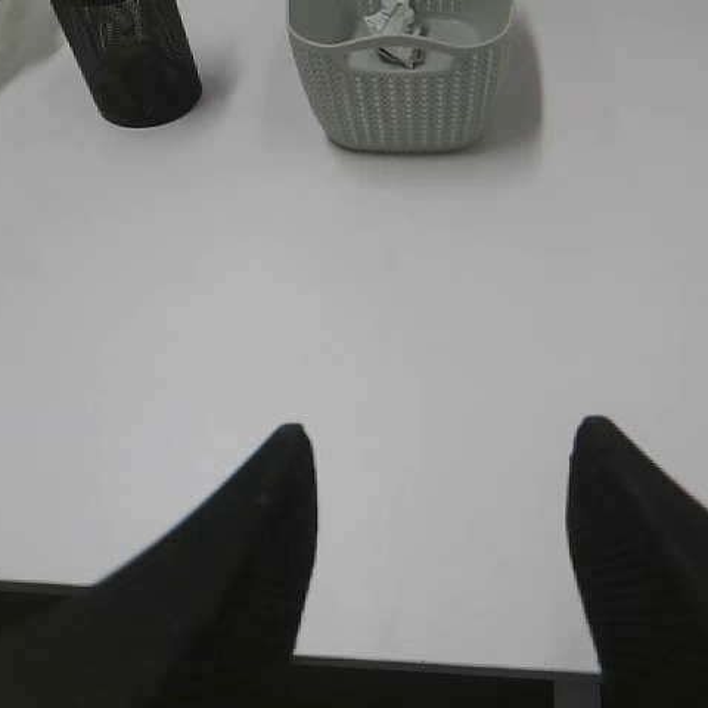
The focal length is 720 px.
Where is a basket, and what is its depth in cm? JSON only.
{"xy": [376, 106], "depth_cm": 47.2}
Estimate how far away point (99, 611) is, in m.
0.069
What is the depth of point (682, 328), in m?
0.420
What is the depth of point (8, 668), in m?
0.059
